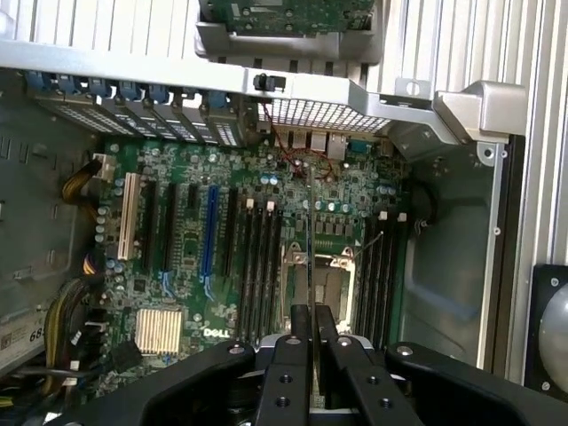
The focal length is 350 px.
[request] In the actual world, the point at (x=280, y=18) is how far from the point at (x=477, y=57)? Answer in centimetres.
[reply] About 23.8 cm.
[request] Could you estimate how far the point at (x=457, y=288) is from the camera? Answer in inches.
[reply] About 10.7 in.
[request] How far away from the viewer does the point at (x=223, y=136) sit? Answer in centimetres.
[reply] About 31.6 cm.
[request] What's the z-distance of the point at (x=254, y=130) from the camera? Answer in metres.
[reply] About 0.357 m.
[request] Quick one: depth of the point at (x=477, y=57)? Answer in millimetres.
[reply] About 401 mm.
